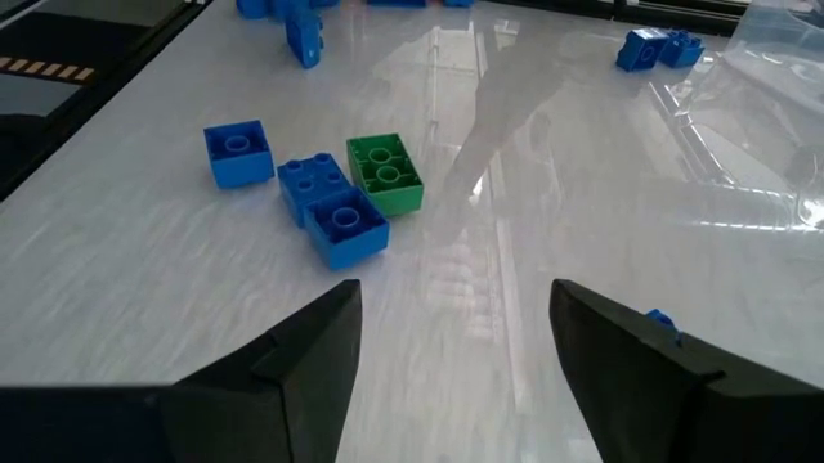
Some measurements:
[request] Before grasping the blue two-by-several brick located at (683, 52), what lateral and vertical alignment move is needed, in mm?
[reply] right: 249, then up: 76
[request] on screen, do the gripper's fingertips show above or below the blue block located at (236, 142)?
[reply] below
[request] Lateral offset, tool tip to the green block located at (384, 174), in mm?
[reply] left: 26
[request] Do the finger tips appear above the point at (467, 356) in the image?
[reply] yes
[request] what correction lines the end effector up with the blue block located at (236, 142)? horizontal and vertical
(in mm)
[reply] left: 111, then up: 19
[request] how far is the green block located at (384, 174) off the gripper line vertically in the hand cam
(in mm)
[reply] up: 3
